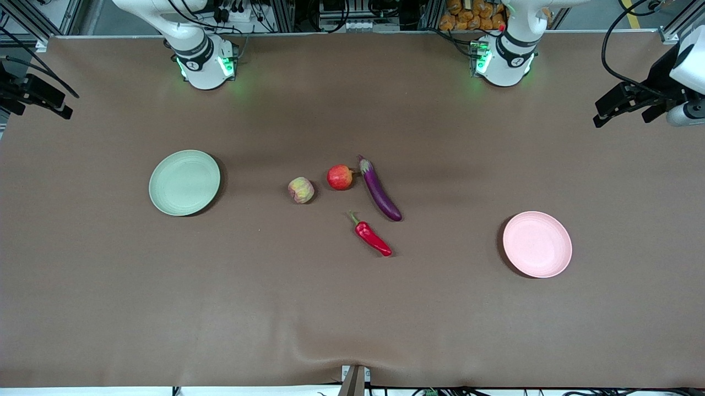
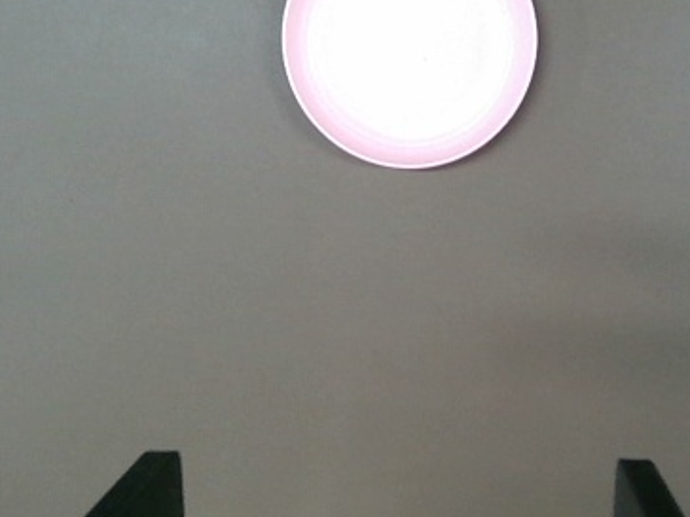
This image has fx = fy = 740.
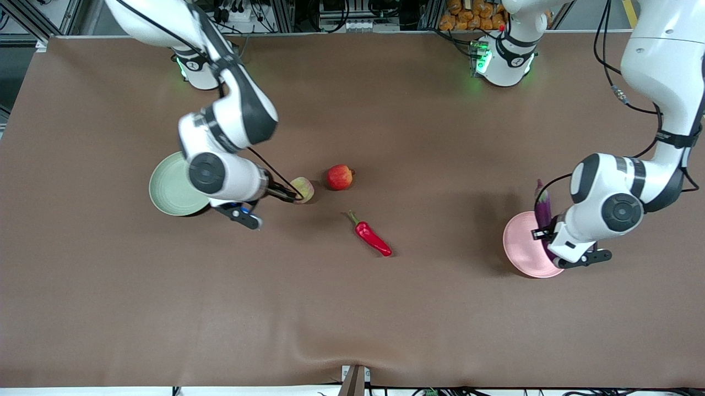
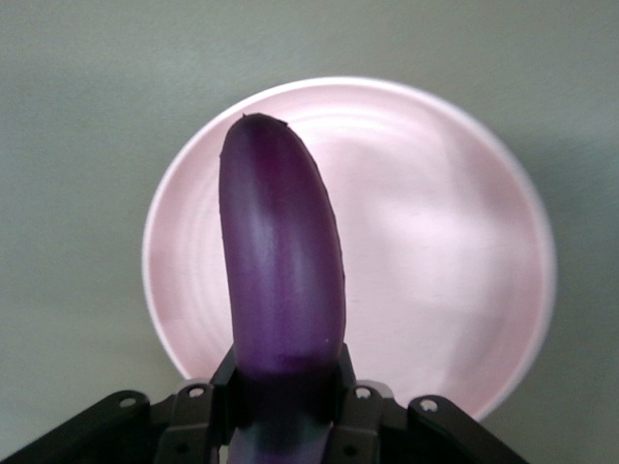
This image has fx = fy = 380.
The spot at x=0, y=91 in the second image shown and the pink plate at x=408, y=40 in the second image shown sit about 33.7 cm from each other.
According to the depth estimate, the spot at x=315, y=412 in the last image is 11.6 cm from the camera.
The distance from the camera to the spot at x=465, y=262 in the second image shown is 60.9 cm.
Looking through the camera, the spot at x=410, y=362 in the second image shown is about 63.3 cm away.
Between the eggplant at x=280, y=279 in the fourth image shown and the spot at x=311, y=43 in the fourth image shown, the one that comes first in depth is the eggplant at x=280, y=279 in the fourth image shown.
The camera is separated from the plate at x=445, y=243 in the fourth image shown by 18.3 cm.
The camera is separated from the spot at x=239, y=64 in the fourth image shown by 18.3 cm.
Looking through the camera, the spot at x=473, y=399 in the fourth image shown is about 19.0 cm away.
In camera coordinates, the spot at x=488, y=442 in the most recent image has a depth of 9.4 cm.
